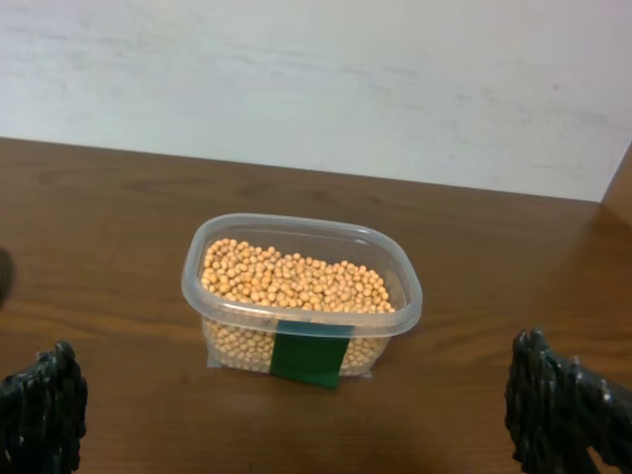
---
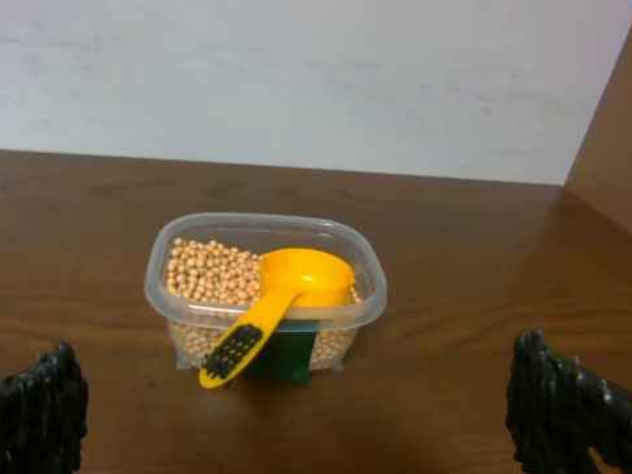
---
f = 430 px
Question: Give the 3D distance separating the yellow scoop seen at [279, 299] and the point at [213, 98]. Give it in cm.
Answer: About 38.6 centimetres apart.

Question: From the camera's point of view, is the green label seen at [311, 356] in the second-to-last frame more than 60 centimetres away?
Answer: no

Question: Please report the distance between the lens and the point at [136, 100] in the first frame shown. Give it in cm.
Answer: Estimated at 54.6 centimetres.

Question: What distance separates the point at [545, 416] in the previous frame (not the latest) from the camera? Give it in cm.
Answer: Looks like 7.8 centimetres.

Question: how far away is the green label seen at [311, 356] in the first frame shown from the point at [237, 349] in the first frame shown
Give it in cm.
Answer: roughly 4.8 centimetres

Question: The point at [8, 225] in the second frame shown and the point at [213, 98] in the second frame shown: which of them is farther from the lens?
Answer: That would be the point at [213, 98] in the second frame shown.

